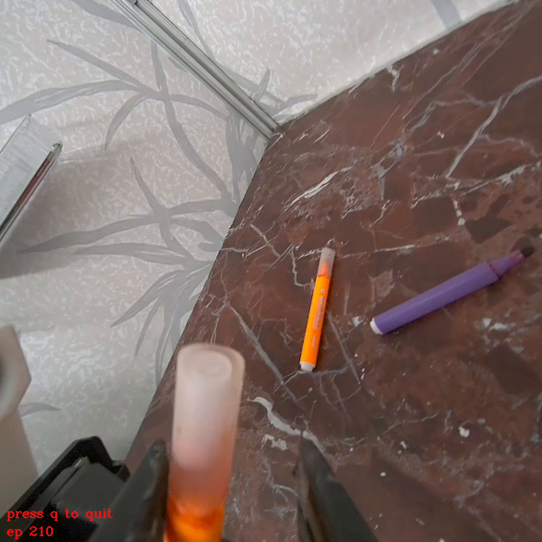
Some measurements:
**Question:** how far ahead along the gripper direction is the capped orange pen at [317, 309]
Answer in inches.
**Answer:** 9.6 in.

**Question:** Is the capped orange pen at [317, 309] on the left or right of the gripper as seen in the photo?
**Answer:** Right.

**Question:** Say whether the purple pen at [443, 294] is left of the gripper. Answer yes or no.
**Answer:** No.

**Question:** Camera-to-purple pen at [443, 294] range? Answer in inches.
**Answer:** 10.4 in.

